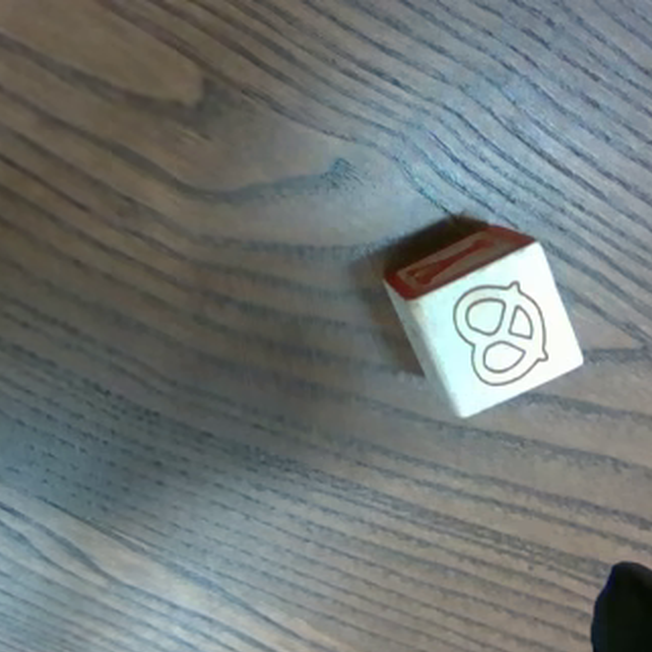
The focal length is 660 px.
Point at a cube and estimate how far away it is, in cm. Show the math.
Pixel: (474, 295)
Edges: (415, 349), (555, 288)
Size in pixels = sqrt((555 - 415)**2 + (349 - 288)**2) = 153 px
True size ~ 3.1 cm
Depth = focal length * true size / size in pixels = 660 * 3.1 / 153 = 13.4 cm
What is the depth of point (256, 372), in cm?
17.5
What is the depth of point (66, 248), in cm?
16.6
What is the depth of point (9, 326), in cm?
17.2
